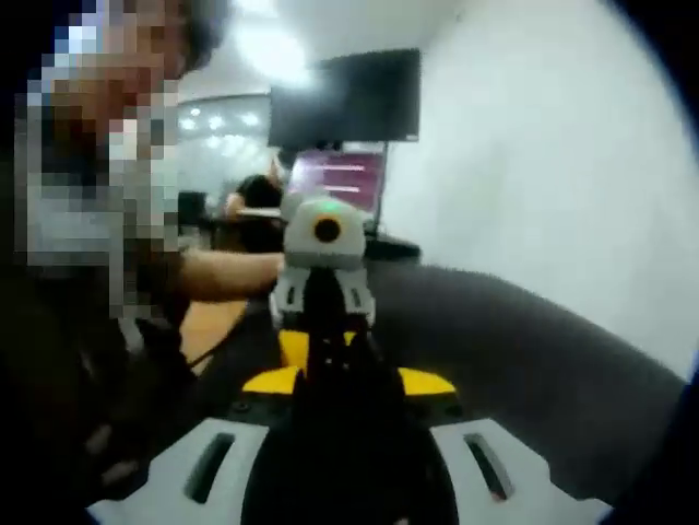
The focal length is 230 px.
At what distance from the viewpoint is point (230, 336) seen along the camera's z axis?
19.4cm

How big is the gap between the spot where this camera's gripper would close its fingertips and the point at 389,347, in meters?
0.10

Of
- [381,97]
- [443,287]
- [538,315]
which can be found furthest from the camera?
[381,97]

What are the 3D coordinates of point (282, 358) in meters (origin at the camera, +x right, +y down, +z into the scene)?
(-0.046, 0.064, 0.144)

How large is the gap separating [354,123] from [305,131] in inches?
8.26

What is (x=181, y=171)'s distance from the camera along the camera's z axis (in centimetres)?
216.8

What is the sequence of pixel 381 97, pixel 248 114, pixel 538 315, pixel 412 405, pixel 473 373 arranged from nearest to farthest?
pixel 412 405
pixel 473 373
pixel 538 315
pixel 381 97
pixel 248 114

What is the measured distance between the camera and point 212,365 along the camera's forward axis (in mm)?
146

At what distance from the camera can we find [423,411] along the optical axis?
0.225ft

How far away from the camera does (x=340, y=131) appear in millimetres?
700

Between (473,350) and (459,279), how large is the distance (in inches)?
16.00

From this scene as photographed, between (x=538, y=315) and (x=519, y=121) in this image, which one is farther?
(x=519, y=121)

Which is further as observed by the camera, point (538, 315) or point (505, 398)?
point (538, 315)

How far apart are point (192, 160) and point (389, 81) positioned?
8.914ft

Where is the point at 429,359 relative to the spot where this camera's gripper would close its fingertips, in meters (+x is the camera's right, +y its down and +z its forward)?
(0.064, 0.036, 0.070)

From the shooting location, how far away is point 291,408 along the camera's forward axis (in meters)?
0.07

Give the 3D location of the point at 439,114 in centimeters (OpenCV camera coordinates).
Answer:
(52.1, -87.0, 107.4)

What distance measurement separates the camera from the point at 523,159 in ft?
1.83

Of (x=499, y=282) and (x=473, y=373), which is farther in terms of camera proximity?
(x=499, y=282)

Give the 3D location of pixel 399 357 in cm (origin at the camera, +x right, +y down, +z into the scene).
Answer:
(4.5, 8.7, 19.9)

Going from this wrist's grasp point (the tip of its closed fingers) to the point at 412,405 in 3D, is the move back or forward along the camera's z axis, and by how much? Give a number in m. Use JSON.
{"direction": "back", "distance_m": 0.053}

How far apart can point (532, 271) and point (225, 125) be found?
3.10 metres

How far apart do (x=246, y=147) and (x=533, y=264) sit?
2757mm

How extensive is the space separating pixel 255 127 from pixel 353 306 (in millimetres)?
2789

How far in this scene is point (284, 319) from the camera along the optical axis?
0.563 ft

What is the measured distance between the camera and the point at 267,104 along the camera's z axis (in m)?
2.14

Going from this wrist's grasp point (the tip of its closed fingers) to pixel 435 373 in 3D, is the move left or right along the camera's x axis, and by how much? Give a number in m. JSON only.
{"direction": "right", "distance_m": 0.063}
